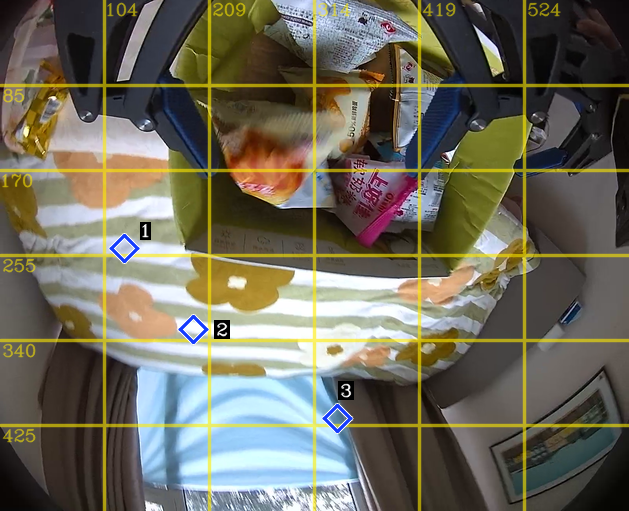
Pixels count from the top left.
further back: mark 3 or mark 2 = Mark 3.
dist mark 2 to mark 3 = 95 centimetres.
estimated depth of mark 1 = 47 centimetres.
